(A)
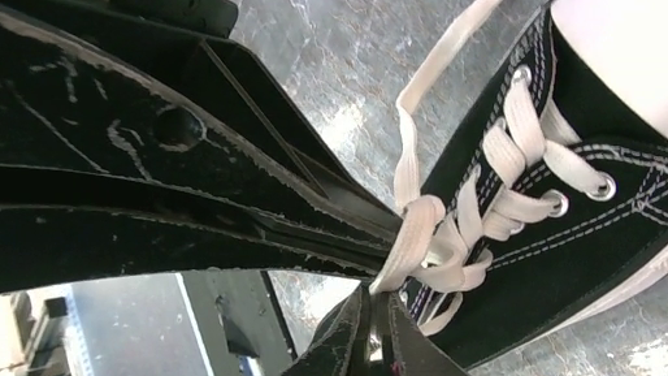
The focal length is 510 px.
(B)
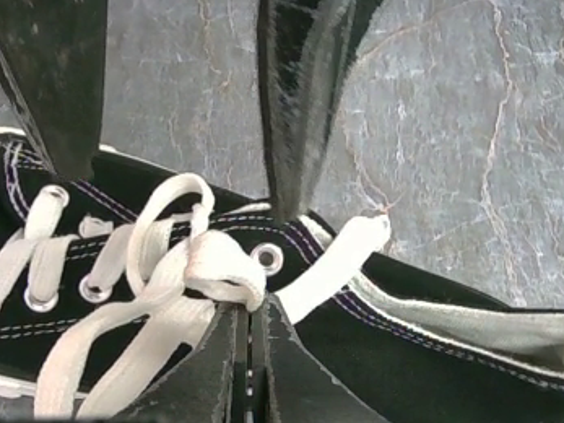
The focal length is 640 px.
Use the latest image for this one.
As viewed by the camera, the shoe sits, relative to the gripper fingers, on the left.
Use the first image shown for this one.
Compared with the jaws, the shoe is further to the right in the image.
